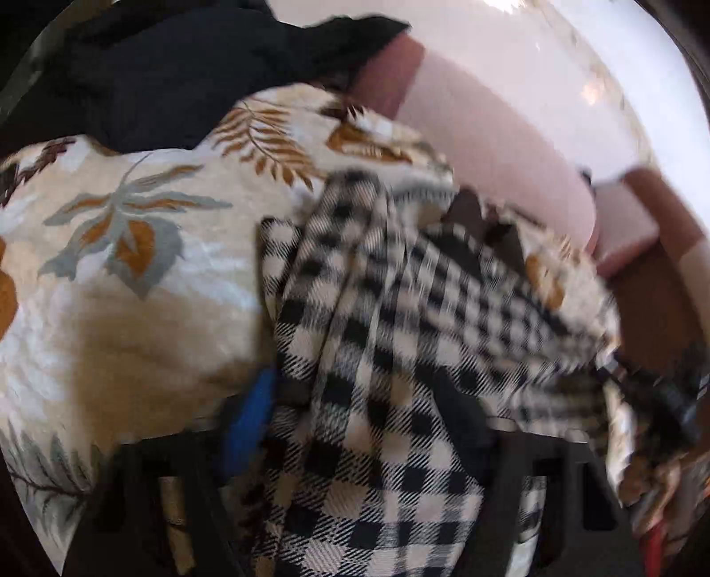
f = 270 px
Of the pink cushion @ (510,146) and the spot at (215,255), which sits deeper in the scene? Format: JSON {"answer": "pink cushion @ (510,146)"}
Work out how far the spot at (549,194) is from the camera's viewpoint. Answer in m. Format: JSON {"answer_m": 0.486}
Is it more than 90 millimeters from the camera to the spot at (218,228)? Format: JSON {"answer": true}
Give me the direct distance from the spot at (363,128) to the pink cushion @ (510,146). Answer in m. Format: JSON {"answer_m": 0.325}
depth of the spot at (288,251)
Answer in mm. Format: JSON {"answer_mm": 166}
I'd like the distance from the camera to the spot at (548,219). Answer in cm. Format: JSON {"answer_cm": 51.9}
